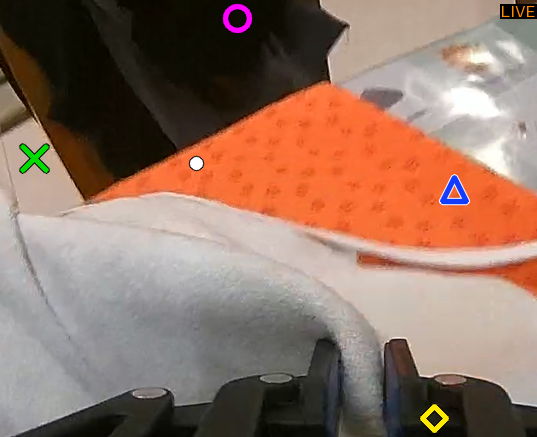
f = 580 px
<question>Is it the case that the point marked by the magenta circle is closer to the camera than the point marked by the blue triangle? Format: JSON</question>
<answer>{"result": false}</answer>
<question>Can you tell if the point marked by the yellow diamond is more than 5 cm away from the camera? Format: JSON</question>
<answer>{"result": true}</answer>
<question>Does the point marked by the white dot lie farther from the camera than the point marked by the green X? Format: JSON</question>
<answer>{"result": false}</answer>
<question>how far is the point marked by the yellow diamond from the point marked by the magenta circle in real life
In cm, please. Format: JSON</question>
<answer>{"result_cm": 52.2}</answer>
